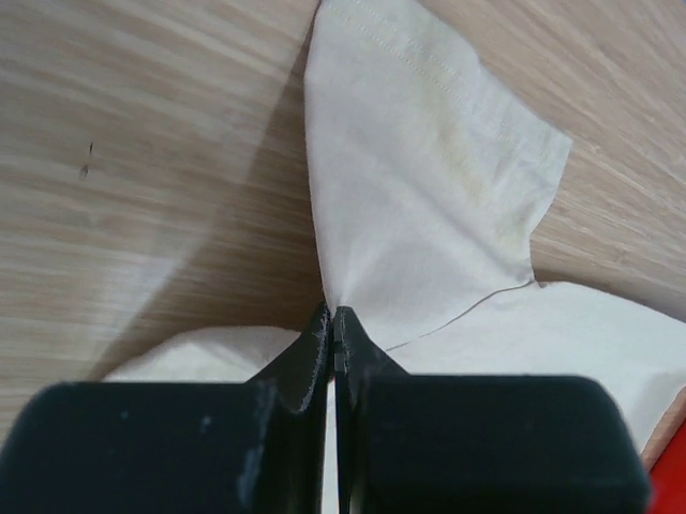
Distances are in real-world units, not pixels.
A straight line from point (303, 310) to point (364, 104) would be 10.5 centimeters long.
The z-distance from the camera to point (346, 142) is 19.3 centimeters.
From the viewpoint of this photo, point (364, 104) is 19.0 centimeters away.
